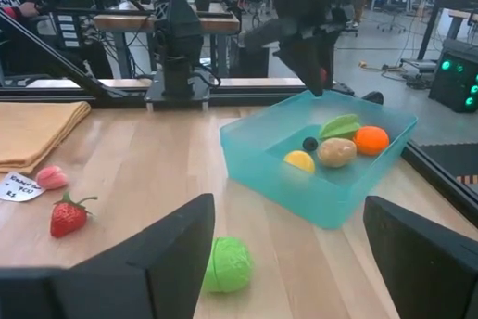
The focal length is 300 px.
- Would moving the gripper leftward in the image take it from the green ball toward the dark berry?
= no
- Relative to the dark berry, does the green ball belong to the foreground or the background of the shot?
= the foreground
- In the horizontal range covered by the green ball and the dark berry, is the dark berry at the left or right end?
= right
